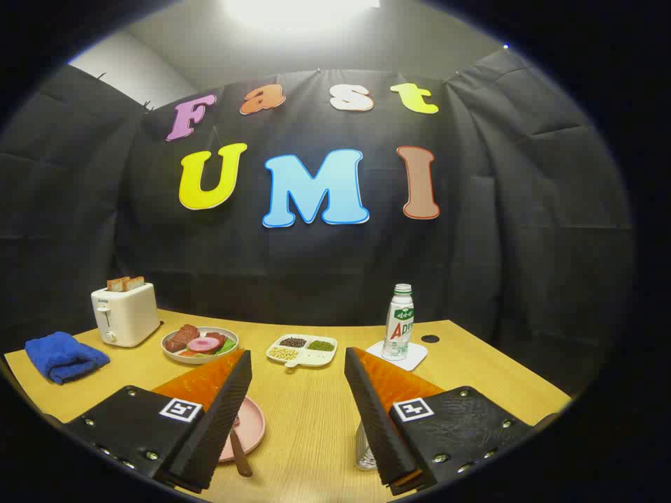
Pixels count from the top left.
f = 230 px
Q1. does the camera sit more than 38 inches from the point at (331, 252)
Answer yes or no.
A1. no

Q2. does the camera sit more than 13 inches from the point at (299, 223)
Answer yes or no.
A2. yes

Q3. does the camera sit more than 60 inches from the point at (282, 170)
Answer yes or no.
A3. no

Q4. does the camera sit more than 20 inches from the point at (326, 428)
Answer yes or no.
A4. no

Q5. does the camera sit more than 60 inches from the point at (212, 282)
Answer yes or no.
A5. no

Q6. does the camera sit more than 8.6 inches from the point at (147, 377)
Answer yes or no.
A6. yes

